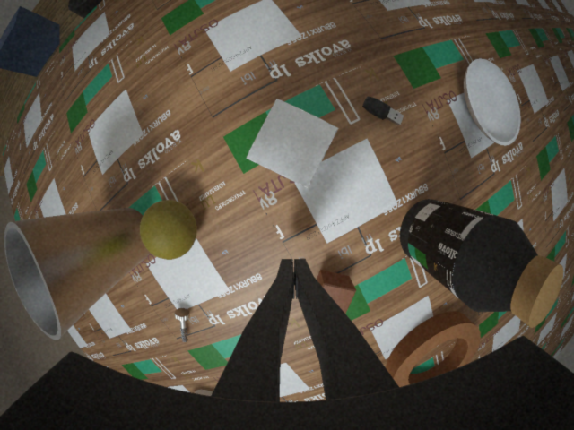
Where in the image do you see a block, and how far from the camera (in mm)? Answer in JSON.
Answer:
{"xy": [337, 288], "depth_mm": 146}

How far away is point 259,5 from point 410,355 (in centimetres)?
33.6

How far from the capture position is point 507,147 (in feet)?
0.469

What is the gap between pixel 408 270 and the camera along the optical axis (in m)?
0.169

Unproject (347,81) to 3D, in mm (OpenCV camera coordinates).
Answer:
(45, -99, 144)

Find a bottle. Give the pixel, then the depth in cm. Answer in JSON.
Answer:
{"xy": [482, 259], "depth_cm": 7.5}

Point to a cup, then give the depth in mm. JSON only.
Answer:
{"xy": [71, 262], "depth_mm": 78}

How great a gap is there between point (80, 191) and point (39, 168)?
4.59 inches

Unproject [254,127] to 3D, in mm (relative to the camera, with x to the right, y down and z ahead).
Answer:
(-23, -63, 153)

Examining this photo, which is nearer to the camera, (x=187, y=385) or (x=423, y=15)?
(x=423, y=15)

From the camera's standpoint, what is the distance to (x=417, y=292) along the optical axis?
0.565 feet

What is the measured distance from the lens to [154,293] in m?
0.182

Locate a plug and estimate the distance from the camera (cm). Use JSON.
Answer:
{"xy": [382, 110], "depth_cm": 13.6}

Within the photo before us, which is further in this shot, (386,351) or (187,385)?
(187,385)

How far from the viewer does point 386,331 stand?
0.593ft

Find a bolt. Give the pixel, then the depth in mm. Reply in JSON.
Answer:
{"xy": [182, 316], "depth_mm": 170}

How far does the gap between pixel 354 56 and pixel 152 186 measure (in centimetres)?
19.2

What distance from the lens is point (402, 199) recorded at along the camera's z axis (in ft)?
0.519

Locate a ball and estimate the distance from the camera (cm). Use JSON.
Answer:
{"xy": [168, 229], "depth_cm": 12.8}

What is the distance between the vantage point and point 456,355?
177 mm

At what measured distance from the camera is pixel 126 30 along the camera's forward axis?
13.4 centimetres

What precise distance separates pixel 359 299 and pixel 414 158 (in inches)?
4.86
